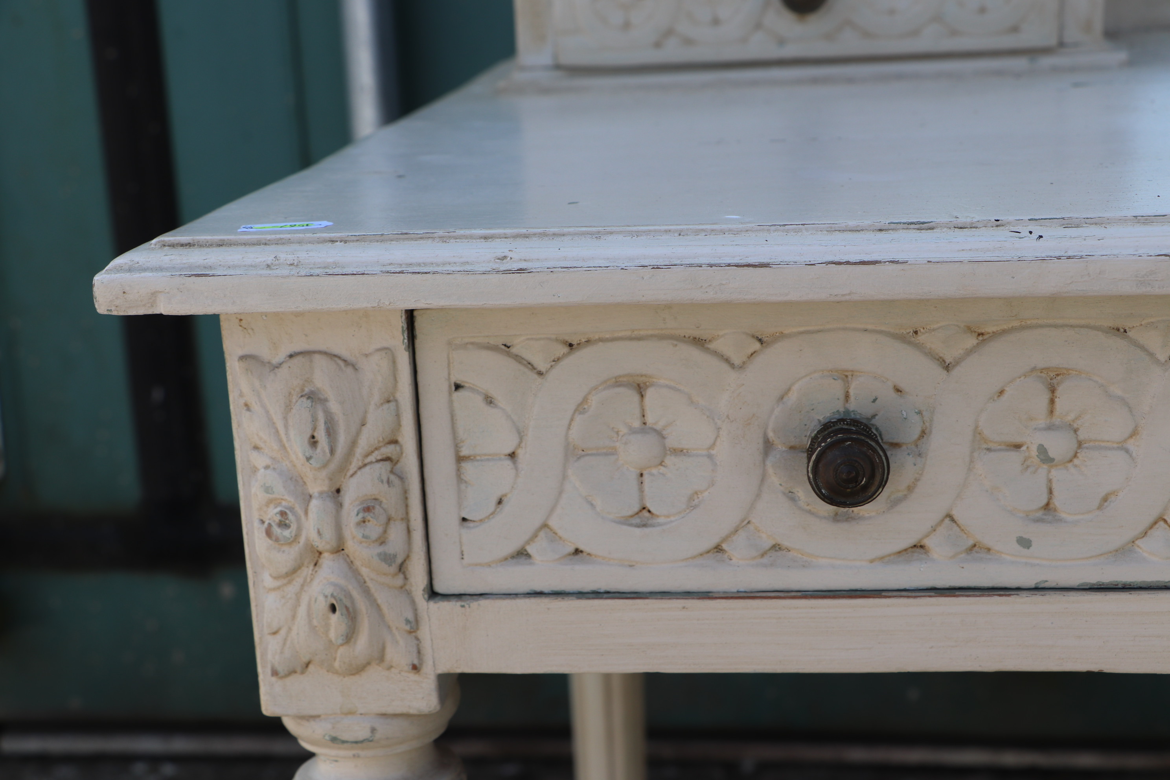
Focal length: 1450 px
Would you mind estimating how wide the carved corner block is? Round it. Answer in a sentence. I'd say 6 cm.
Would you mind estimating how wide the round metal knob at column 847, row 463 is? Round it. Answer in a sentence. I'd say 3 cm.
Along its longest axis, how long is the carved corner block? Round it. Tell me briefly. Probably 13 cm.
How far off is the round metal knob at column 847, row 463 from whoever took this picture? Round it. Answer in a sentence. The depth is 44 cm.
